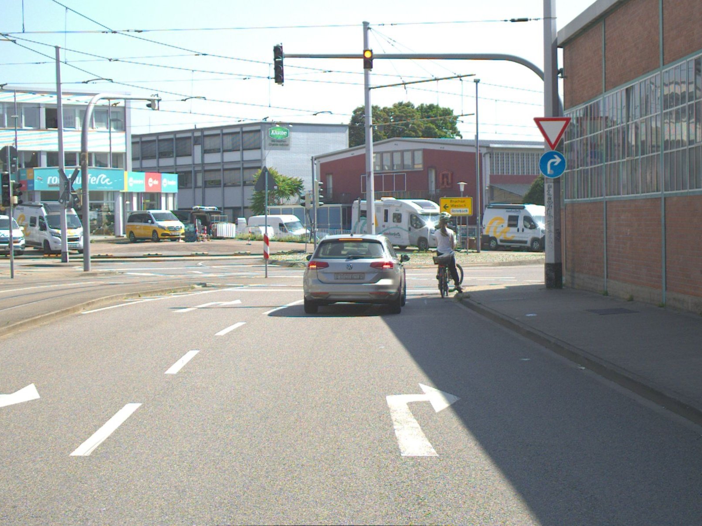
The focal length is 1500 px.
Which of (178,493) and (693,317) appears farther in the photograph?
(693,317)

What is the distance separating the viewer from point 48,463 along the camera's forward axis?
9.85 metres

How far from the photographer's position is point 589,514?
323 inches

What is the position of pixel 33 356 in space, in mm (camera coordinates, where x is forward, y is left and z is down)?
(18302, 3877, 1136)

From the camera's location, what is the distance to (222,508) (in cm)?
830

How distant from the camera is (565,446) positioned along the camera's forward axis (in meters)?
10.7

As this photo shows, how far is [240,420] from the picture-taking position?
39.8ft

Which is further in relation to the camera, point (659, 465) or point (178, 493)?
point (659, 465)

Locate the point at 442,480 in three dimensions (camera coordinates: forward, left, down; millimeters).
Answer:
(9410, -570, 1352)

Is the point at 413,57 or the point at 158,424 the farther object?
the point at 413,57

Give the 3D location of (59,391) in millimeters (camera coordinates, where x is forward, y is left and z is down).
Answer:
(14276, 2779, 1215)

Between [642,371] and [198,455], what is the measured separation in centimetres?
631

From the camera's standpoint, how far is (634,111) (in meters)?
27.3

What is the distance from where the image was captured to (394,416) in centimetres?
1242

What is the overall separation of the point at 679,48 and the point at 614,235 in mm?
6481

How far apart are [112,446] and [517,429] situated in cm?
317

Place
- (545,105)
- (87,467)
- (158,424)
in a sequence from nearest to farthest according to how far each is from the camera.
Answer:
1. (87,467)
2. (158,424)
3. (545,105)

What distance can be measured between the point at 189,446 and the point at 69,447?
33.7 inches

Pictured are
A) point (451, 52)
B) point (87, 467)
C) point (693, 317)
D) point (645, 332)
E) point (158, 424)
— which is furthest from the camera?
point (451, 52)

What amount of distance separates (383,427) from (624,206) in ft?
57.4

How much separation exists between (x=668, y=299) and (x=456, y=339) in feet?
17.1

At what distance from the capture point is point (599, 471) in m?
9.68

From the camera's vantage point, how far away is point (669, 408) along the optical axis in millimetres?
13158
